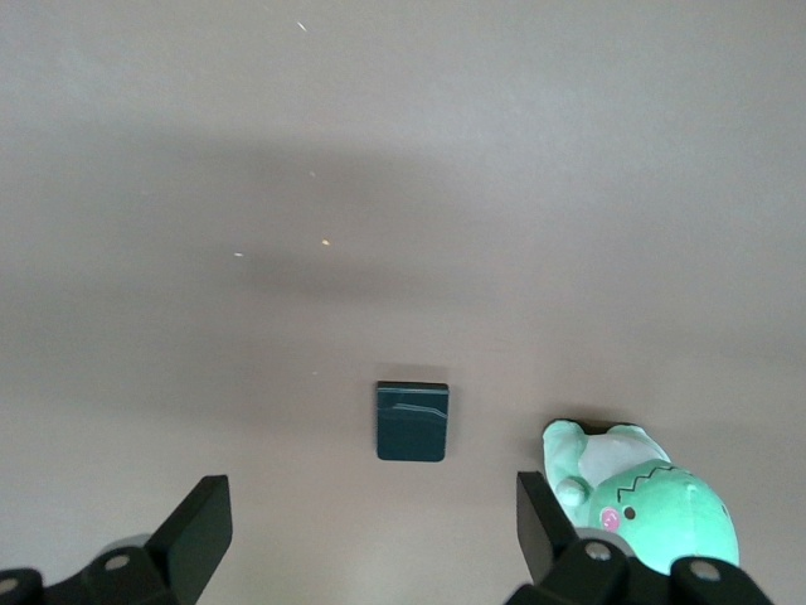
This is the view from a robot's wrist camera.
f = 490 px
From the camera's view, which way should the green plush dinosaur at (644, 504) be slid if it is meant to get closer to the small black phone at (412, 421) sideways: left or right?
Answer:
Left.
Suppose the image is rotated so its right edge becomes the top edge. Would the green plush dinosaur at (644, 504) be above or below the small black phone at (412, 421)?
Answer:
Above.
